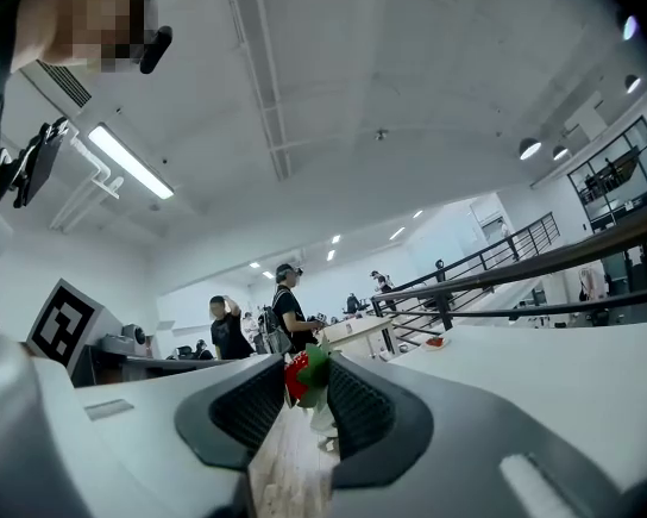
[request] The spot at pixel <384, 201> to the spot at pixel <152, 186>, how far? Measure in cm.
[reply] 341.0 centimetres
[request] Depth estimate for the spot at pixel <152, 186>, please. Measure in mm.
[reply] 1435 millimetres
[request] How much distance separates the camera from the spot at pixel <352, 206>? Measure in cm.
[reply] 301.6 centimetres
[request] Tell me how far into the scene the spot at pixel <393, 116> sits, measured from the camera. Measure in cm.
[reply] 253.1 centimetres
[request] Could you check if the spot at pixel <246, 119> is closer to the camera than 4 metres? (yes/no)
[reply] Yes
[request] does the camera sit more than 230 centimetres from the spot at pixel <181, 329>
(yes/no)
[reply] Yes
